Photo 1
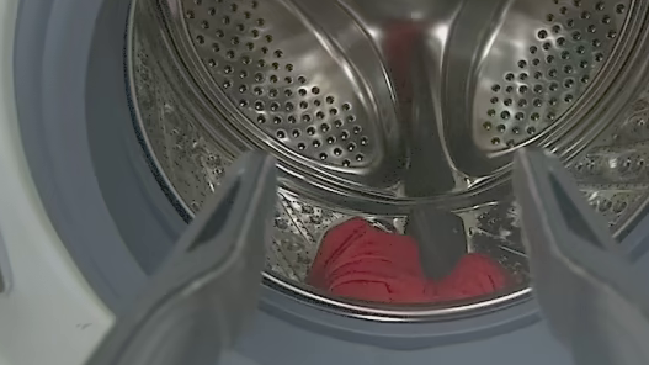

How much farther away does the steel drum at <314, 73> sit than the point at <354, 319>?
Approx. 0.267 m.
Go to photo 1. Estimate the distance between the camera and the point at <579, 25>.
Approx. 0.610 m.
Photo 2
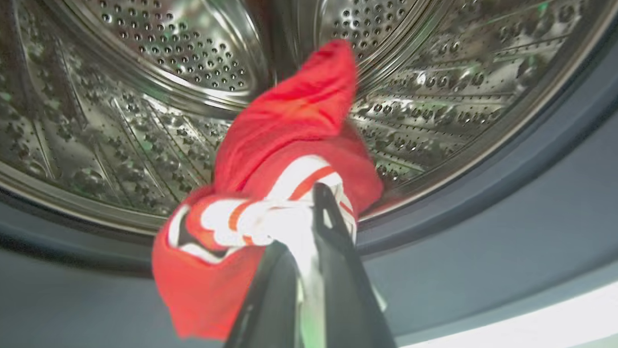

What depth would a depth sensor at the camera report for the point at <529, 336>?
Approx. 0.197 m.
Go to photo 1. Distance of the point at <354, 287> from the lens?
Approx. 0.437 m.
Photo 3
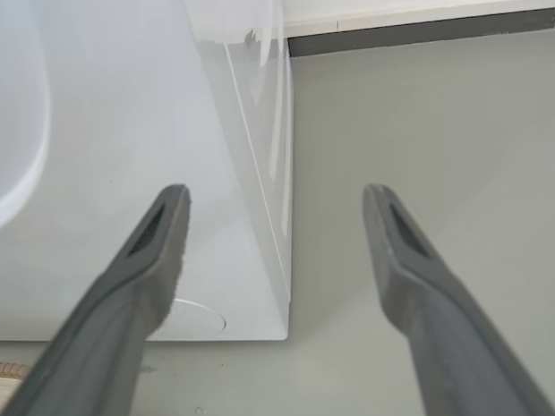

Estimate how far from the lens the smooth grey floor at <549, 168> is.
Approx. 0.618 m.
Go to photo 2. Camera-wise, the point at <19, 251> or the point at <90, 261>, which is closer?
The point at <19, 251>.
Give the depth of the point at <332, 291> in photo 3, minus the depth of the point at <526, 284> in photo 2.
0.405 m.
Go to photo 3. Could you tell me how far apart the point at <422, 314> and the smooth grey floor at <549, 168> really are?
Approx. 0.650 m.
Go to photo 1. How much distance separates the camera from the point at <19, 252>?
Approx. 0.310 m.
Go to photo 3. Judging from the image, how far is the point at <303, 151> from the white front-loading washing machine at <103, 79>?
Approx. 0.508 m.
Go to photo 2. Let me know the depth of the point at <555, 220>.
Approx. 0.147 m.
